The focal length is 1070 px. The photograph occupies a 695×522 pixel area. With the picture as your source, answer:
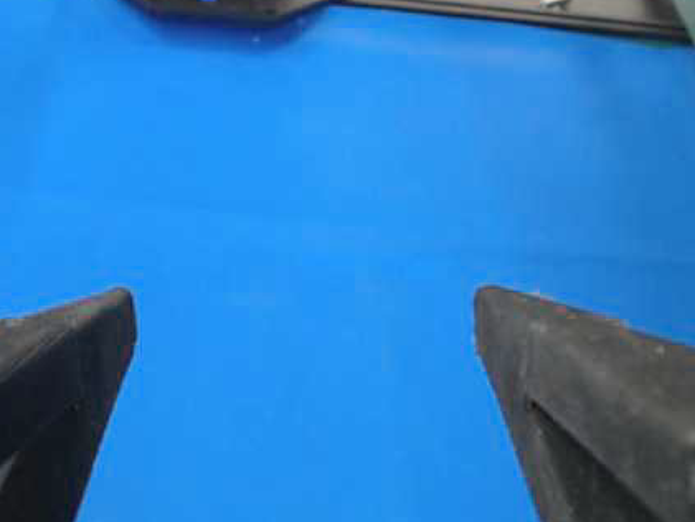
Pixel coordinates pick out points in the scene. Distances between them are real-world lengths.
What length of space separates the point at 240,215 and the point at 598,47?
0.325 meters

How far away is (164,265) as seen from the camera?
20.77 inches

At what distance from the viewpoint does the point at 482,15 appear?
749mm

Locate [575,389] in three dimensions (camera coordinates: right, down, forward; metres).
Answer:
(0.026, 0.015, 0.123)

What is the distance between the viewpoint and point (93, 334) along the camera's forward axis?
0.451 ft

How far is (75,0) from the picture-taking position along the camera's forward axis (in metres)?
0.690

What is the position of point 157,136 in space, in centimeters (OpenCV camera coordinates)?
(-10.7, -7.0, 60.3)

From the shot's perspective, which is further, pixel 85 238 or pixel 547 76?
pixel 547 76

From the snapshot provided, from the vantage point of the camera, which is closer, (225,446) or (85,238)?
(225,446)

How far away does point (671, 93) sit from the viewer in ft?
2.389

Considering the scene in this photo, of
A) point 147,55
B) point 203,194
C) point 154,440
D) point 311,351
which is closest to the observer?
point 154,440

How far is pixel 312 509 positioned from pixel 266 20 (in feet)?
1.191

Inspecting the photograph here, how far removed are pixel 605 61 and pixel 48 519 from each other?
673mm

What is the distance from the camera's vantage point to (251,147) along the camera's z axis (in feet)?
2.009

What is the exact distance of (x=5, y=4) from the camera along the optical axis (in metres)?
0.671

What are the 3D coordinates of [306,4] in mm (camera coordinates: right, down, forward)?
(-27, -170, 709)

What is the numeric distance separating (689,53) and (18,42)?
0.463 metres

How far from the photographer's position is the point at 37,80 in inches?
24.38

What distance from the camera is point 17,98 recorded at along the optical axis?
60.4 cm

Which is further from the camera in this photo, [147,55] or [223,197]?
[147,55]

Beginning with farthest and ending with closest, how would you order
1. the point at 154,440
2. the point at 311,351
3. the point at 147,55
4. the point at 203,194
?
1. the point at 147,55
2. the point at 203,194
3. the point at 311,351
4. the point at 154,440

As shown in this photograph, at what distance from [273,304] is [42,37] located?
0.836 ft

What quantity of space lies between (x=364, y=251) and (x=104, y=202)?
5.40 inches
